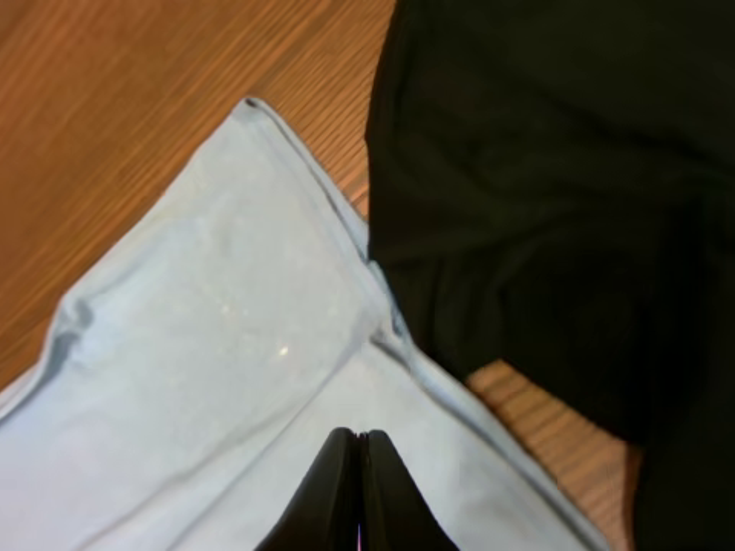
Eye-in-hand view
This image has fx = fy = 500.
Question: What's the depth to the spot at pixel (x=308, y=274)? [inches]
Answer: 10.9

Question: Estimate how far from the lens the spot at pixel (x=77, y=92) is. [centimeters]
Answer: 32.0

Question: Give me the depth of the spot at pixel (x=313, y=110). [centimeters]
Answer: 28.0

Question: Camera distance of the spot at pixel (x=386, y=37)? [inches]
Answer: 10.6

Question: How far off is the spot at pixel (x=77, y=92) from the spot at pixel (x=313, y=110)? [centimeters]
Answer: 16.7

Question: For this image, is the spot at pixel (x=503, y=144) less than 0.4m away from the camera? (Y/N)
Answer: Y.

